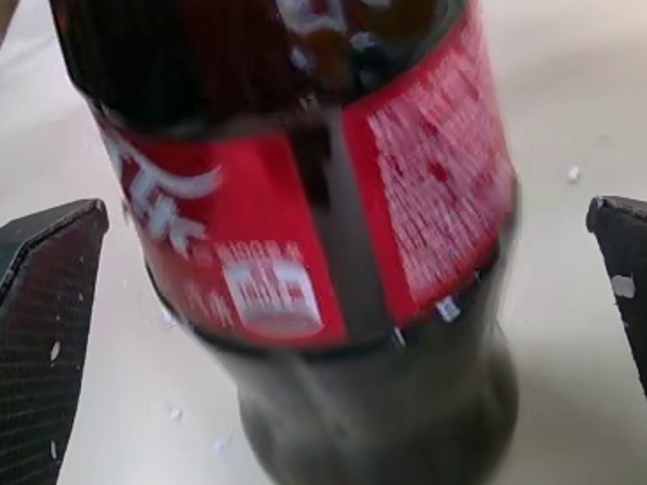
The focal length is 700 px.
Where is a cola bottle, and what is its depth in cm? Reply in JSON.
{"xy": [279, 191], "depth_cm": 7.6}
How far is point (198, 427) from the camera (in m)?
0.157
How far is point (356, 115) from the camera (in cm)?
7.3
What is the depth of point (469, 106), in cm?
7.9
